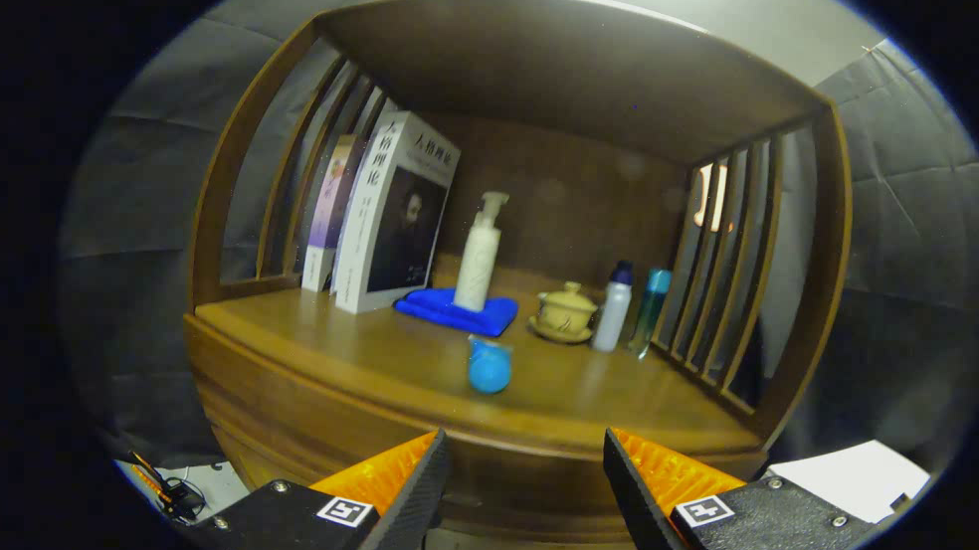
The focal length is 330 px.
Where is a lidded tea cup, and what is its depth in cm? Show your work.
Location: (563, 313)
Edges: (538, 304), (593, 320)
Apparent size = √((593 − 538)² + (320 − 304)²) = 57 px
Real size ≈ 7.6 cm
Depth = focal length × real size / apparent size = 330 × 7.6 / 57 = 44.0 cm
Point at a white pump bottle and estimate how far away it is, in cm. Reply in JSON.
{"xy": [478, 255], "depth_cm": 41.5}
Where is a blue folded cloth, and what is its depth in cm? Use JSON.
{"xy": [457, 310], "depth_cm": 38.4}
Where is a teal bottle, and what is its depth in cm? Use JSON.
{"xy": [651, 308], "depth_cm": 43.4}
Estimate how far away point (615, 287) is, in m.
0.41
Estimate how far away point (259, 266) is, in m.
0.28
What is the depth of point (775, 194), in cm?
25.7
